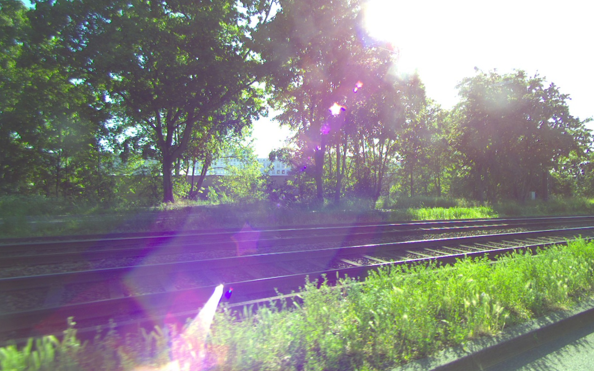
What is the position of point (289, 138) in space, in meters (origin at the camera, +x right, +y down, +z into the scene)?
(-0.78, -4.57, 33.48)

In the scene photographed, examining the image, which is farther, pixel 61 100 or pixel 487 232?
pixel 61 100

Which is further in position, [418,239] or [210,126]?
[210,126]

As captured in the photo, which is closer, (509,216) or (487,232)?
(487,232)

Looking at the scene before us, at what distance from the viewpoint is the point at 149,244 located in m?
7.43

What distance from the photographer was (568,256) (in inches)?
202

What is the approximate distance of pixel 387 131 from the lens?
63.5 ft

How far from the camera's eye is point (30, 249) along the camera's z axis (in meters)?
6.55

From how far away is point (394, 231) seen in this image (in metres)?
10.1

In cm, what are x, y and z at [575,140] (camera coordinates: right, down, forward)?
(2660, -415, 3256)

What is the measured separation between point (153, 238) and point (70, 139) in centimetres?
2343

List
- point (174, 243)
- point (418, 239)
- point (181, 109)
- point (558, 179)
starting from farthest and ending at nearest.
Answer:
1. point (558, 179)
2. point (181, 109)
3. point (418, 239)
4. point (174, 243)

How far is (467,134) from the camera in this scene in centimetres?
3113

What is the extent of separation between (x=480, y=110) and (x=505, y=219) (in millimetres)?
16526

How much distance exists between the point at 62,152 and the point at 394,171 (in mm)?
35021

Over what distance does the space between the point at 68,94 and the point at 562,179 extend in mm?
64063

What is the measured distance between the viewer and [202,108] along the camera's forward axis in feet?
65.0

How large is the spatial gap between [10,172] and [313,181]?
2414 cm

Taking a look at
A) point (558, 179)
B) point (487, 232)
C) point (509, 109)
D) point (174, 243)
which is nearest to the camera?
point (174, 243)

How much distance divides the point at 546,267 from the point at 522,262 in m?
0.28

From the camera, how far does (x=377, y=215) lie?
1319cm

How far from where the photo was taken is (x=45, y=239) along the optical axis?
753cm

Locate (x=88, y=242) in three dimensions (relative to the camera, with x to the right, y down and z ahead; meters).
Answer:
(-4.60, 1.20, 7.31)
